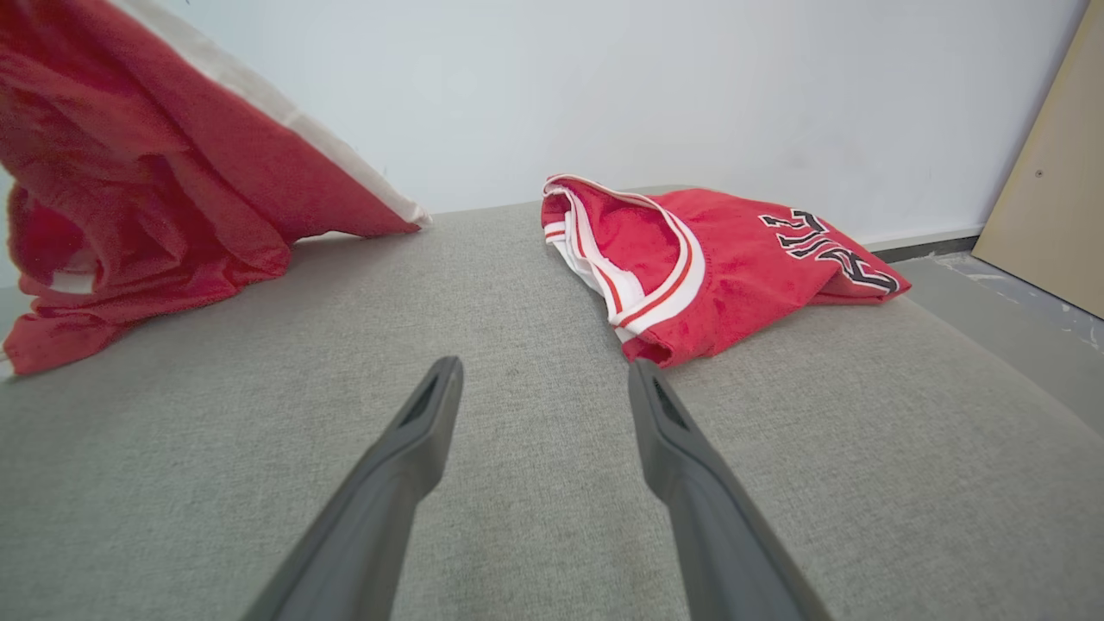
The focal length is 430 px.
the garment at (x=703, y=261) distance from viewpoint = 0.25 m
